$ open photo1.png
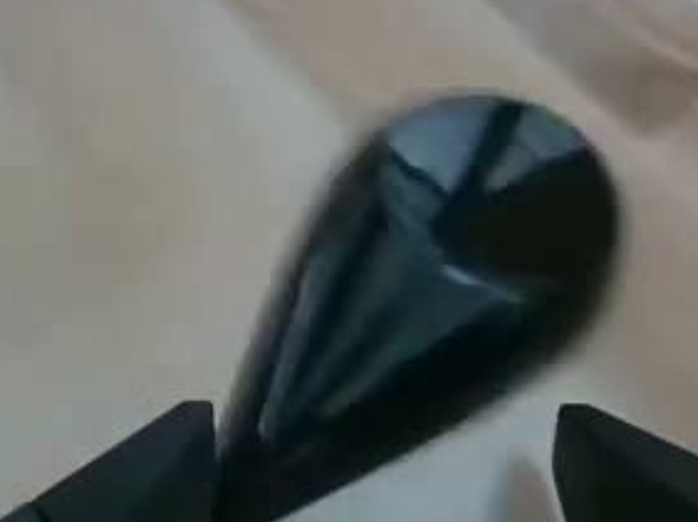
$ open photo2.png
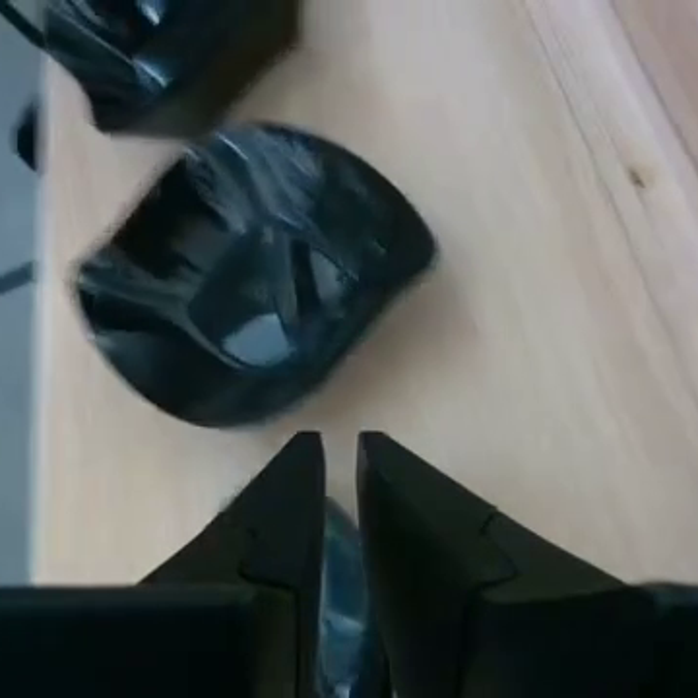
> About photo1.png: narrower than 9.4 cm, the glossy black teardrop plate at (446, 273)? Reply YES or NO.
YES
